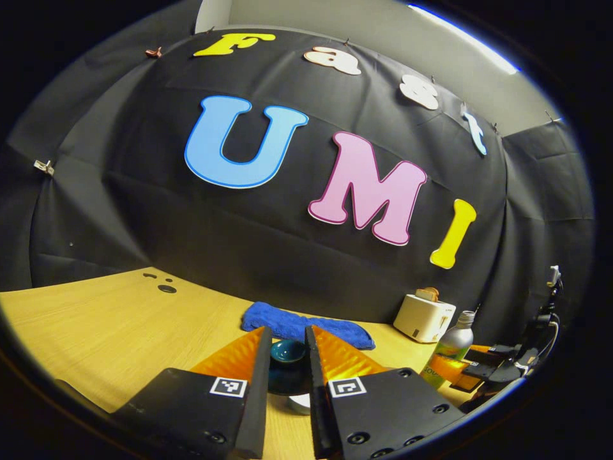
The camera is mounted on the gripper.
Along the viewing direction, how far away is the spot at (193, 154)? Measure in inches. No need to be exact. Roughly 19 inches.
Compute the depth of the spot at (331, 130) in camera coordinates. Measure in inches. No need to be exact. I'd say 22 inches.
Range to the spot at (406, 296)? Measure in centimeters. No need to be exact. 62 centimeters from the camera.
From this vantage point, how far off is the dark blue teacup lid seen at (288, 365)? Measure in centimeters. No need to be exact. Depth: 10 centimeters.
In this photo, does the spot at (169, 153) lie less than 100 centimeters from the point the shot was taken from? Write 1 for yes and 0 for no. 1
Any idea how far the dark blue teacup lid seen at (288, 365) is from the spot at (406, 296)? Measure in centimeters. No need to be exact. My estimate is 66 centimeters.
